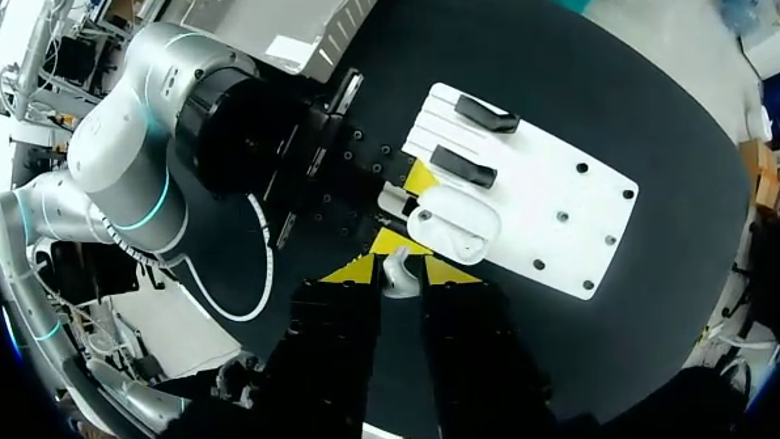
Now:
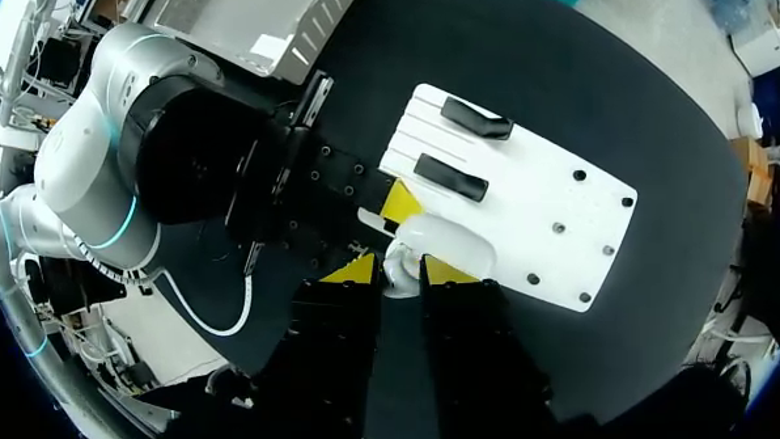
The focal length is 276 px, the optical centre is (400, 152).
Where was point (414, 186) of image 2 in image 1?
[431, 169]
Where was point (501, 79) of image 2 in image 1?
[510, 79]
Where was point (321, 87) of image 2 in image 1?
[353, 82]
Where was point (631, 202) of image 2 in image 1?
[632, 194]
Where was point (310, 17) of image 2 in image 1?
[336, 21]
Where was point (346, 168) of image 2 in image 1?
[374, 150]
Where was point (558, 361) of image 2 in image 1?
[562, 348]
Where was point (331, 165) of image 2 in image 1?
[362, 147]
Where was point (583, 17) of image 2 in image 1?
[588, 22]
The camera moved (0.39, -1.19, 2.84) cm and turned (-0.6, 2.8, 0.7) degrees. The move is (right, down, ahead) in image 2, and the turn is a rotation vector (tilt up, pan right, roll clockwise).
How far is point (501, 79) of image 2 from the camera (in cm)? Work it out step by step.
Match in image 1: (510, 79)
Lens distortion: too large to triangulate
Estimated depth ≈ 28.5 cm
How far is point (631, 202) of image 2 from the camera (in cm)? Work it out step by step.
Match in image 1: (632, 194)
Lens distortion: too large to triangulate
Estimated depth ≈ 23.4 cm
